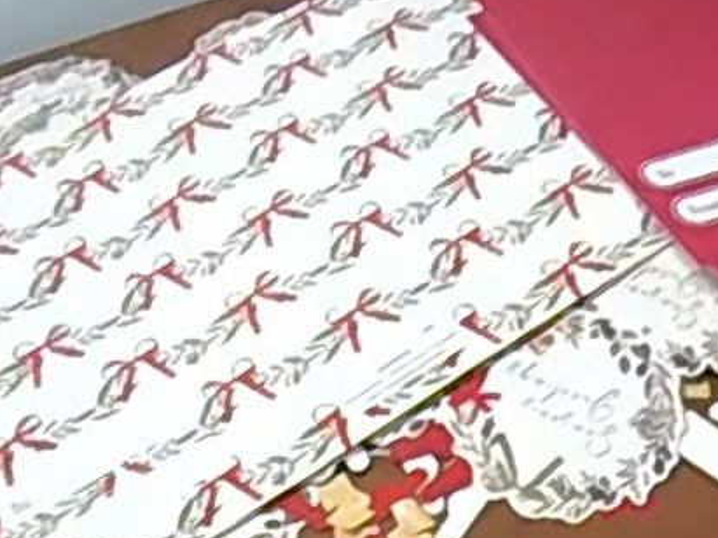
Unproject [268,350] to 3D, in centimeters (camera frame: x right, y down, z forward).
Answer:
(-2.8, 2.5, 36.6)

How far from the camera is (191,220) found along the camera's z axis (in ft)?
1.314

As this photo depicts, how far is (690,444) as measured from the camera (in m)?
0.343

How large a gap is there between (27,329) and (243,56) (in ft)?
0.431

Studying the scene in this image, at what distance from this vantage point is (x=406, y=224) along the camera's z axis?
388mm

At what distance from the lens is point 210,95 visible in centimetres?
43.4

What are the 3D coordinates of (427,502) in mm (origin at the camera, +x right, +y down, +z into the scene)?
(19, 66, 336)

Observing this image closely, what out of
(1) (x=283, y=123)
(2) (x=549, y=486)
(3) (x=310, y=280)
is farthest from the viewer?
(1) (x=283, y=123)

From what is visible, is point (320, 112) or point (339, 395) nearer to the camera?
point (339, 395)

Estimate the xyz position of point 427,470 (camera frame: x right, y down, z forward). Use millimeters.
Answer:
(20, 58, 342)

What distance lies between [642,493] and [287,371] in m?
0.110

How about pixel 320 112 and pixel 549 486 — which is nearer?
pixel 549 486

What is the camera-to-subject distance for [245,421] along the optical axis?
13.87 inches

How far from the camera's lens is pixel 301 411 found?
0.351 meters

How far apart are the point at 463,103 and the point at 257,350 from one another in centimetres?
12.2

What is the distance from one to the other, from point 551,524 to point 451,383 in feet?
0.169

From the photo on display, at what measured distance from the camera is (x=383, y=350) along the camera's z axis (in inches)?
14.19

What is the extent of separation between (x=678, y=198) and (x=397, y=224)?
9.1 centimetres

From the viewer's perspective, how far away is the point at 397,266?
0.379 m

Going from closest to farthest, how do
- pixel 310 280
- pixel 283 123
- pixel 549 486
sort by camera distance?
pixel 549 486
pixel 310 280
pixel 283 123

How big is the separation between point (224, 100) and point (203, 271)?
76mm

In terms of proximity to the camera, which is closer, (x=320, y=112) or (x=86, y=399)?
(x=86, y=399)

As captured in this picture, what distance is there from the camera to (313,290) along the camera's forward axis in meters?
0.377
